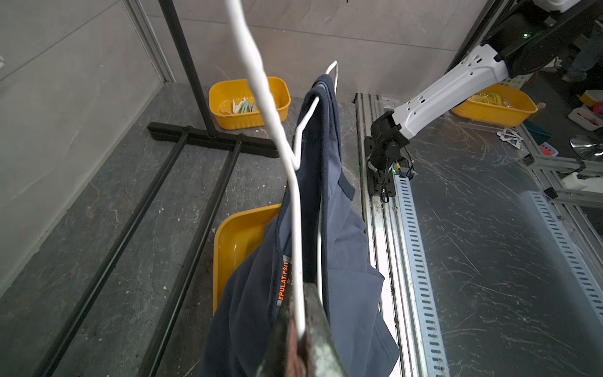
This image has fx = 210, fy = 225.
Between pixel x=171, y=100 and pixel x=434, y=243, what's closest to the camera? Use a full sentence. -> Of pixel x=171, y=100 and pixel x=434, y=243, the camera is closer to pixel x=434, y=243.
How far away does pixel x=202, y=66 sit from the point where this was shot? Use a full sentence. -> The distance between the lens and pixel x=202, y=66 is 781 mm.
How far apart are pixel x=171, y=100 and pixel x=434, y=243 in real space, point to point? Use a full sentence. -> The Euclidean distance from pixel x=171, y=100 to pixel x=434, y=243 measures 882 mm.
Need to know how much deeper pixel x=129, y=152 is than pixel x=426, y=90. Use a full sentence. -> Behind pixel x=426, y=90, at a greater camera distance, sits pixel x=129, y=152, by 148 mm.
How far do you reckon pixel x=426, y=90 is from pixel x=202, y=66? Use a full sentence. -> The vector from pixel x=426, y=90 to pixel x=202, y=66 has a length of 747 mm.
If I drew a straight line from pixel x=129, y=152 to pixel x=458, y=220, how long would it be? Use a full sentence. -> Pixel x=129, y=152 and pixel x=458, y=220 sit about 895 mm from each other.
Under 220 mm from the camera, pixel x=458, y=220? (Y/N) -> N
